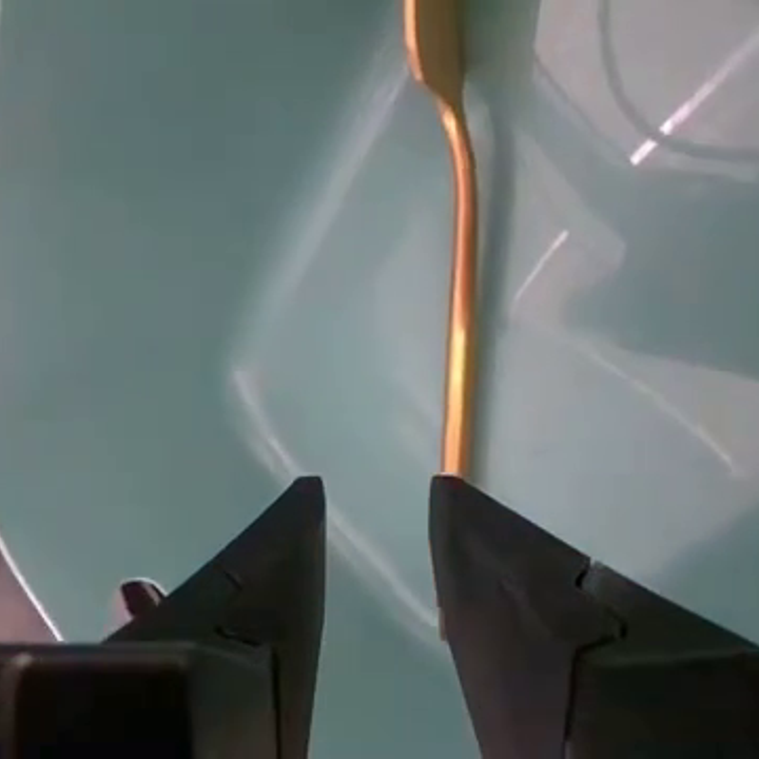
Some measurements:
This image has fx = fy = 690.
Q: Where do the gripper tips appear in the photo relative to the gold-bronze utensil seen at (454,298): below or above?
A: below
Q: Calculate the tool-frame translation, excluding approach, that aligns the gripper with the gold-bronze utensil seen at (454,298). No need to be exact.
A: right: 2 cm; up: 2 cm
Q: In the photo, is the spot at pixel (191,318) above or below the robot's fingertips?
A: above
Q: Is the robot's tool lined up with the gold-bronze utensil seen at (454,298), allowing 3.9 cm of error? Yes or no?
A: yes
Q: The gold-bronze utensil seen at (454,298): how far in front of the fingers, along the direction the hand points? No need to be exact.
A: 5 cm
